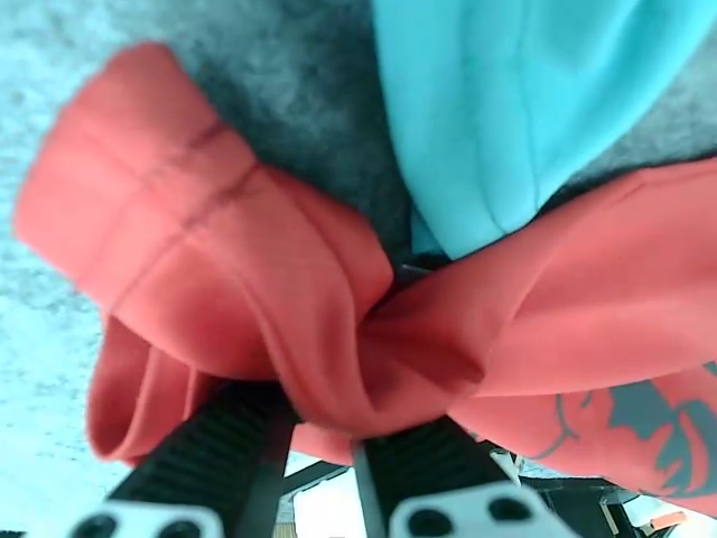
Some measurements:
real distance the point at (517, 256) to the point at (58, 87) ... 0.088 m
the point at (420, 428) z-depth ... 0.098 m
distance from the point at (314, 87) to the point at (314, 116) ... 0.005 m
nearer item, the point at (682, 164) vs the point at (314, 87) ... The point at (314, 87)
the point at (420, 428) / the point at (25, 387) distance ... 0.110 m
